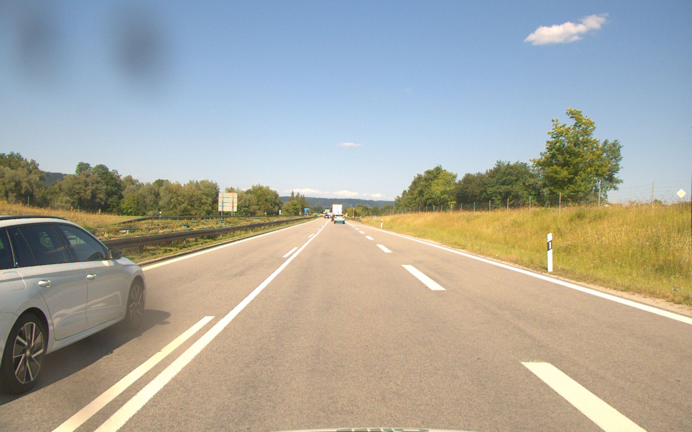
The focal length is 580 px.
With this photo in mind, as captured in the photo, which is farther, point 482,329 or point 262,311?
point 262,311

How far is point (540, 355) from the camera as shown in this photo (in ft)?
21.0

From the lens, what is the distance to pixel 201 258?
65.3 feet

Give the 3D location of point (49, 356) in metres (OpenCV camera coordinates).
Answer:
(-2.74, 1.24, 5.27)

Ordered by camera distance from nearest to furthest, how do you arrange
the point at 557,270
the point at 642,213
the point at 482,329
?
the point at 482,329
the point at 557,270
the point at 642,213

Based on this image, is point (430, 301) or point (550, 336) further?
point (430, 301)

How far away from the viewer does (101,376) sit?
5.45m

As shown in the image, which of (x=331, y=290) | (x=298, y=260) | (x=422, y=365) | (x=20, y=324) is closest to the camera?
(x=20, y=324)

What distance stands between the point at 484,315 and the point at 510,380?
3462 millimetres

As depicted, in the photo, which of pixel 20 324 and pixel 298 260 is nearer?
pixel 20 324

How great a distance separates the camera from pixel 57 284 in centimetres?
556

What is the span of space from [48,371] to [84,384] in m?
0.34

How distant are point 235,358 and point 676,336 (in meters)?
5.62

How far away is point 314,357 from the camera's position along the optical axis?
6221 mm

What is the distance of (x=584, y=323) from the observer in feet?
27.6

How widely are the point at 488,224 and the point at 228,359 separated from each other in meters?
35.5

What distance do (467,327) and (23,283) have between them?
17.8 ft

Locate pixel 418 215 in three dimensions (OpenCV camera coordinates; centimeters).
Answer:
(866, 40, 7504)

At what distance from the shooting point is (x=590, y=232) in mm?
23200

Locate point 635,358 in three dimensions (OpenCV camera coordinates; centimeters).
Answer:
(308, 151, 632)

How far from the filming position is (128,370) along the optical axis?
5.71 metres

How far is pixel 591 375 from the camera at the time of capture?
18.5 ft

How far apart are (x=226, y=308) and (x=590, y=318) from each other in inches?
222
